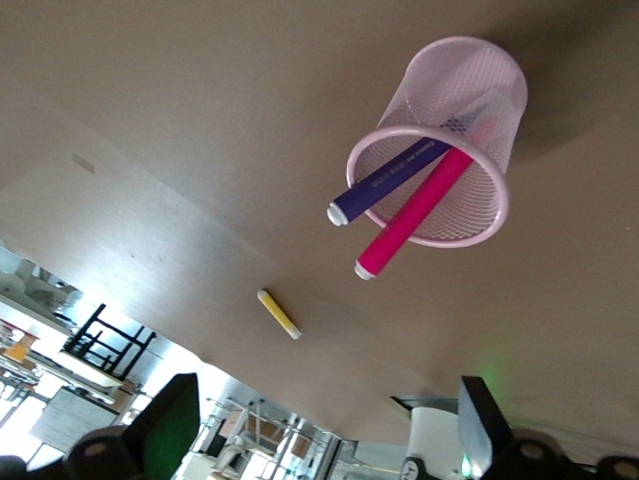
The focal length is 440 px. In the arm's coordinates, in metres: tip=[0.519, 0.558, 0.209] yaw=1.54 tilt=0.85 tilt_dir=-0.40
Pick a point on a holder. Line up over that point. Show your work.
Holder: at (476, 87)
Spot straight below the gripper: (436, 149)
Offset right in the picture ≈ 0.011 m
Offset up in the picture ≈ 0.019 m
Picture right, in the arm's axes = (cos(yaw), sin(yaw)) = (cos(1.54), sin(1.54)) = (0.031, 1.000)
Picture up, in the arm's axes = (-sin(yaw), cos(yaw)) = (-1.000, 0.031)
Move = offset right × picture right + offset up × picture up = 0.011 × (0.031, 1.000) + 0.019 × (-1.000, 0.031) = (-0.019, 0.012) m
Goal = tip + move = (0.519, 0.558) + (-0.019, 0.012) = (0.500, 0.570) m
Length of the move = √((-0.019)² + 0.012²) = 0.022 m
Lined up before the move (within 0.02 m)? 0.022 ≥ 0.02, so no
